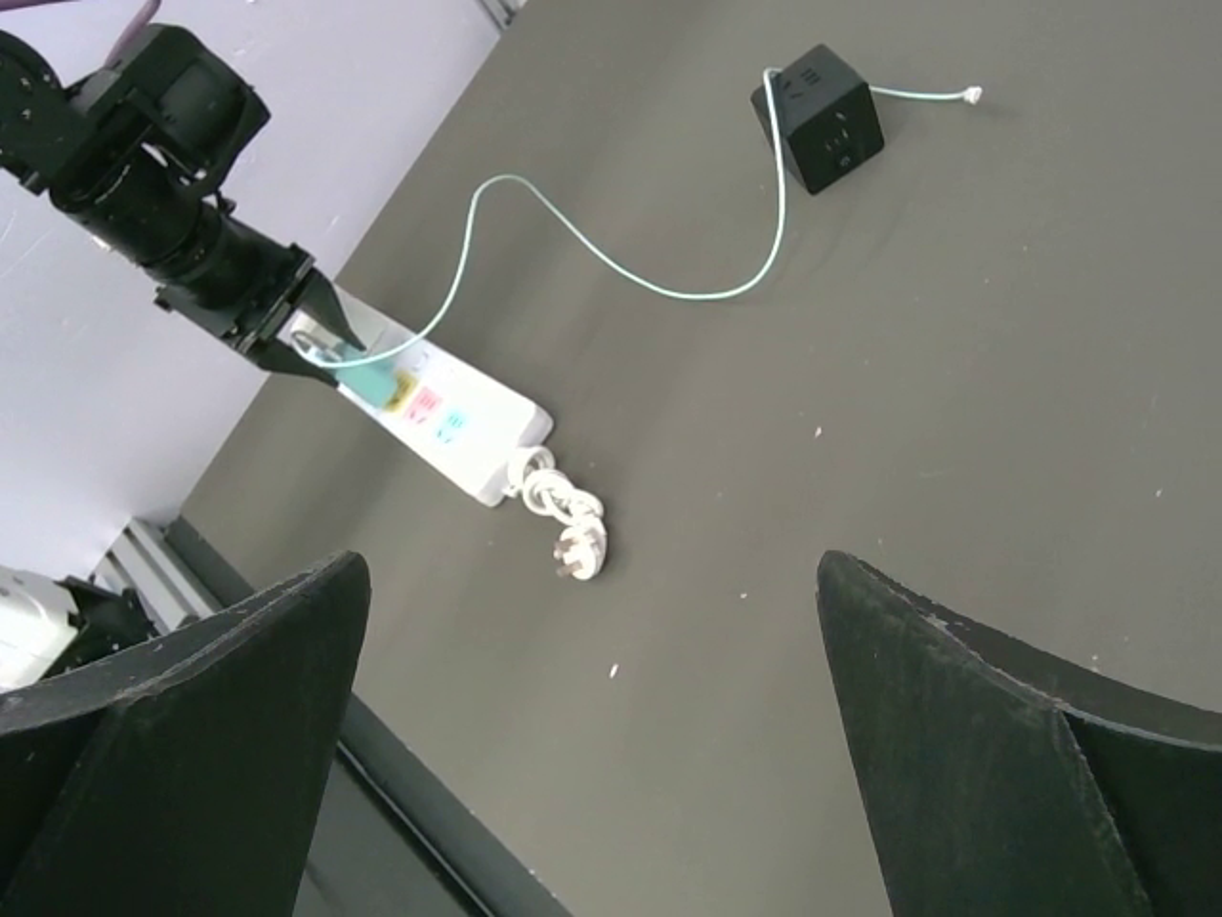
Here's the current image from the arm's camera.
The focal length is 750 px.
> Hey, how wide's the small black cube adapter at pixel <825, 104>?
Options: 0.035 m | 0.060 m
0.060 m
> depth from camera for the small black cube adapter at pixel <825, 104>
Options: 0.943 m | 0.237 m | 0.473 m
0.473 m
